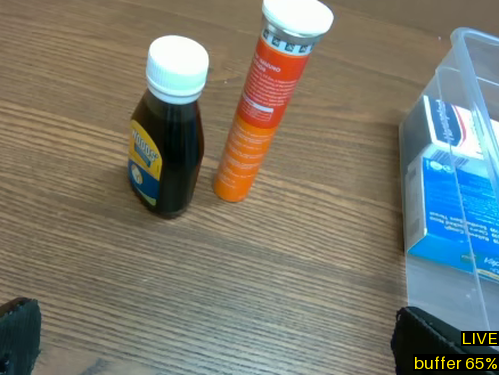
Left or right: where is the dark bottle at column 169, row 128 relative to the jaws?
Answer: left
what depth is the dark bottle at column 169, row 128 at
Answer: about 20 centimetres
